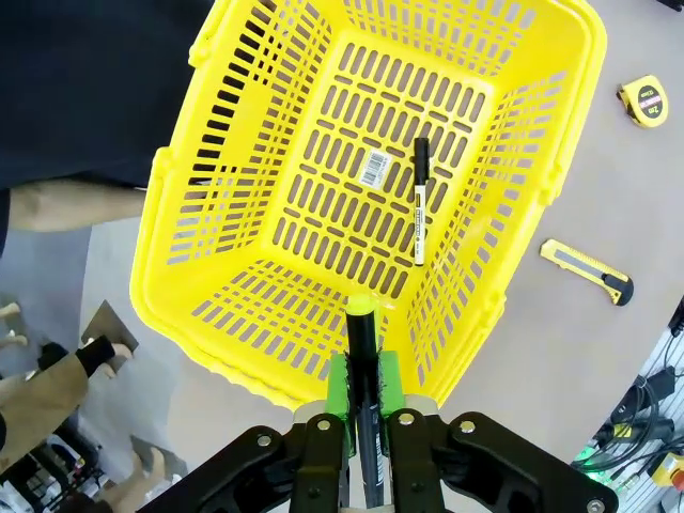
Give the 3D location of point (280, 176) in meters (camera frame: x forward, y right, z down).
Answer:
(0.425, -0.067, -0.092)

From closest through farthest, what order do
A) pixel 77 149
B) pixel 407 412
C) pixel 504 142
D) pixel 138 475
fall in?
pixel 407 412 → pixel 504 142 → pixel 77 149 → pixel 138 475

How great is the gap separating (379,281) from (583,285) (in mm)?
245

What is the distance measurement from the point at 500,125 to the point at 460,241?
11.7 centimetres

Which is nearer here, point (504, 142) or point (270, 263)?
point (504, 142)

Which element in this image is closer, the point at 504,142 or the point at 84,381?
the point at 504,142

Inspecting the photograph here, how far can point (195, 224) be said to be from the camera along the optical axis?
0.319 metres

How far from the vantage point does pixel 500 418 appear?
45.1 cm

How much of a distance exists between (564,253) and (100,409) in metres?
2.397

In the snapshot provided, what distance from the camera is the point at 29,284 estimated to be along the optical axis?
1.802 m

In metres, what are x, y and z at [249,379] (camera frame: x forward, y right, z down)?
(0.283, -0.070, 0.093)

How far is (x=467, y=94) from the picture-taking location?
375 millimetres

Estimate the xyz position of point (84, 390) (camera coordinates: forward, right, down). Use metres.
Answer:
(1.457, -1.188, 0.612)

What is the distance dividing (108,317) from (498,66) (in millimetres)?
1912

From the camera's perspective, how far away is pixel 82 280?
1669 millimetres

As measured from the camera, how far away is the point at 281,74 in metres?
0.333

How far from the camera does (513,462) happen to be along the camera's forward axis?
80mm

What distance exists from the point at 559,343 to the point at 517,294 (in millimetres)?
90

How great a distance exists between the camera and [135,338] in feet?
5.364

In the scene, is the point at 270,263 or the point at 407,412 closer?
the point at 407,412

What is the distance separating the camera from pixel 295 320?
1.174 feet

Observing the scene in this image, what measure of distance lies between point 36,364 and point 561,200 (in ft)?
9.534

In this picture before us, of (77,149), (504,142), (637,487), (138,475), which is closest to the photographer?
(504,142)
